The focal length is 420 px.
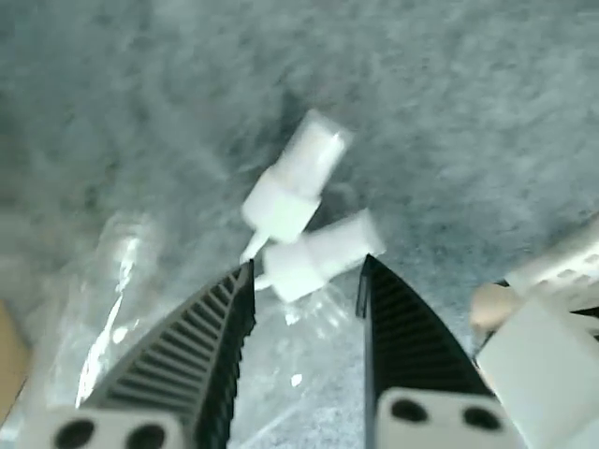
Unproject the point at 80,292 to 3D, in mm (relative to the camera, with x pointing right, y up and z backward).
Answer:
(-87, -25, -170)

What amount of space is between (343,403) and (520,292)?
10.6cm

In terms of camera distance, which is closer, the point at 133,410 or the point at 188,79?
the point at 133,410

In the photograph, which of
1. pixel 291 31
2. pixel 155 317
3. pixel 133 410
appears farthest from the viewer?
pixel 155 317

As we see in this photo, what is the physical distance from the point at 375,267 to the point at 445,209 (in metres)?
0.06

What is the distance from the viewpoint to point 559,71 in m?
0.15

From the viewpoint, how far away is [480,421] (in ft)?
0.24

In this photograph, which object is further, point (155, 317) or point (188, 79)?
point (155, 317)

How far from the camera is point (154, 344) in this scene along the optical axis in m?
0.10

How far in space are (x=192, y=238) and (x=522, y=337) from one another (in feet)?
0.45

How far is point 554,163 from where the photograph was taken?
168mm

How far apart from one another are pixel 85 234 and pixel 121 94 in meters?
0.06

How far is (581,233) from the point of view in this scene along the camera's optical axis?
17.9 centimetres

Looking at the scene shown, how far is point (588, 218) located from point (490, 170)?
0.181 feet

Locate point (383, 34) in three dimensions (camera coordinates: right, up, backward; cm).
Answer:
(2.8, 6.3, -13.8)

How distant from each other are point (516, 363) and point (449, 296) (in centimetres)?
3.9

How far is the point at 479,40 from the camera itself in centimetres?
14.3

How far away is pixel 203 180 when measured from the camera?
0.503ft

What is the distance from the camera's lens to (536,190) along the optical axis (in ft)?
0.57

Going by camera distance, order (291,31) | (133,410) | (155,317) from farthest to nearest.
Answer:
(155,317)
(291,31)
(133,410)

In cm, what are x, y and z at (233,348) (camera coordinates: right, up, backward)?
(-1.6, -3.0, -10.7)

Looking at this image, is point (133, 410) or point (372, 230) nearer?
point (133, 410)

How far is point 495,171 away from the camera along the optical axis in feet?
0.55
